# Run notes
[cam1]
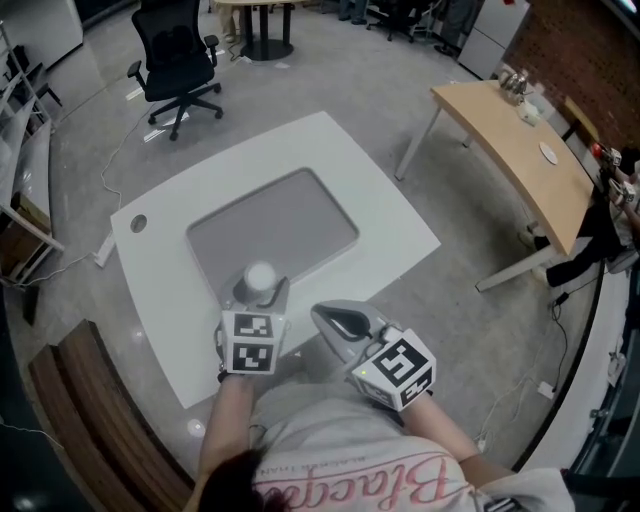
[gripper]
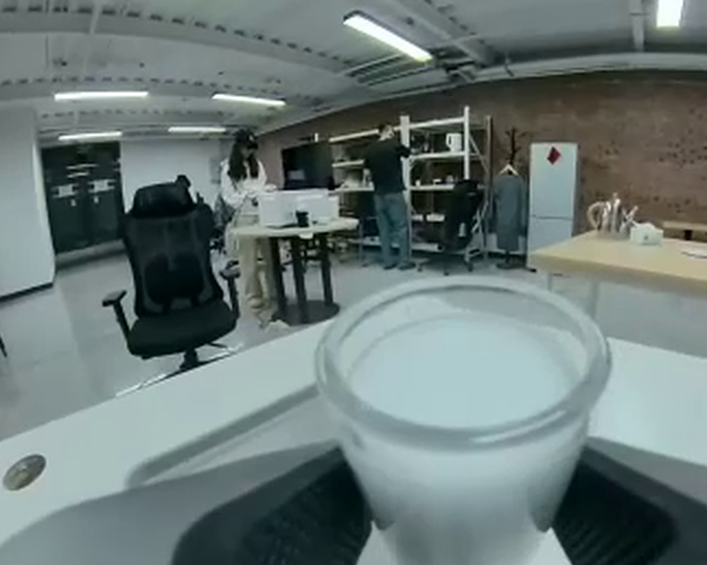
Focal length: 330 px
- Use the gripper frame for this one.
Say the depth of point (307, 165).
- Point (307, 165) sits about 12.0 ft away.
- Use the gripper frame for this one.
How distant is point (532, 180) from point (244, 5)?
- roughly 8.9 ft
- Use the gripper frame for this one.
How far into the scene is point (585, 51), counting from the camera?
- Estimated at 7.3 ft.
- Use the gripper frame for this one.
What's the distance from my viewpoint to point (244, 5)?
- That's 7.1 ft.
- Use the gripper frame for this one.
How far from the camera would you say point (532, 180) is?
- 8.0 ft from the camera.
